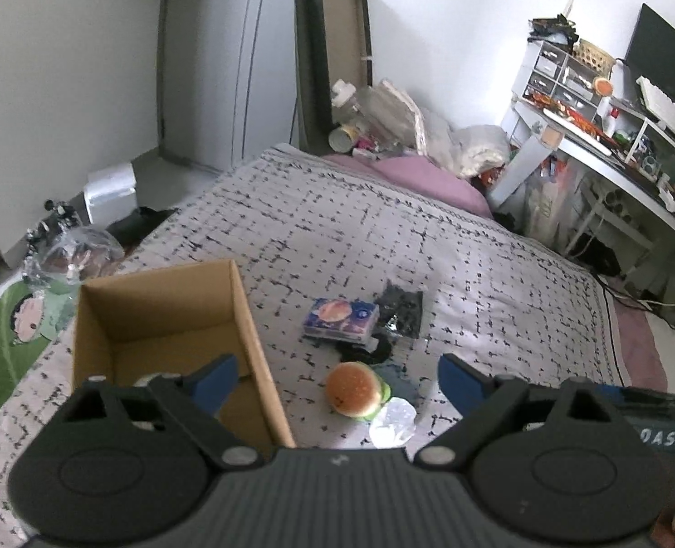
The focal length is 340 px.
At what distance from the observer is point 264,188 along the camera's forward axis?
53.9 centimetres

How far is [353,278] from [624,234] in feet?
3.59

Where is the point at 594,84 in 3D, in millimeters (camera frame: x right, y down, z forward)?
(671, -498, 584)

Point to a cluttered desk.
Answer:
(615, 124)

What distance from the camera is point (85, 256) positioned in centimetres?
87.4

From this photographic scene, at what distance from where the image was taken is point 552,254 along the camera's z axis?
0.57m

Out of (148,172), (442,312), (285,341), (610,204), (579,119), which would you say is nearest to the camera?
(285,341)

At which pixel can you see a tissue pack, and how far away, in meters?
(341, 319), 0.353 meters

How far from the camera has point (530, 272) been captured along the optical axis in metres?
0.51

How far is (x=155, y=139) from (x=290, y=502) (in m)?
1.73

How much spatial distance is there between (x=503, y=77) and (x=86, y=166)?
153.7cm

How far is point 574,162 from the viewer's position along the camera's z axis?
0.76 m

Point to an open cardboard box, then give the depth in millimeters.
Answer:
(162, 310), 298 millimeters

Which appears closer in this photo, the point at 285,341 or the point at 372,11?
the point at 285,341

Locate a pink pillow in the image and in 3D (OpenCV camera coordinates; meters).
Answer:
[416, 179], at (0.165, -0.199, 0.676)

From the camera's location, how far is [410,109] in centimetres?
68.2

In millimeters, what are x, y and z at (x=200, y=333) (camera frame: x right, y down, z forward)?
(-146, 63, 335)

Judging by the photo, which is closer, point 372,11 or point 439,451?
point 439,451

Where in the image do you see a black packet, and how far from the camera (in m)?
(402, 308), 0.387 m

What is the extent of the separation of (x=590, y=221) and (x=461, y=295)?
2.247ft

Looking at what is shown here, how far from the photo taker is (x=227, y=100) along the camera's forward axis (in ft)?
3.84

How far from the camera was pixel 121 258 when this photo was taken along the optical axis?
36.58 inches

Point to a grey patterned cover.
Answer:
(479, 256)
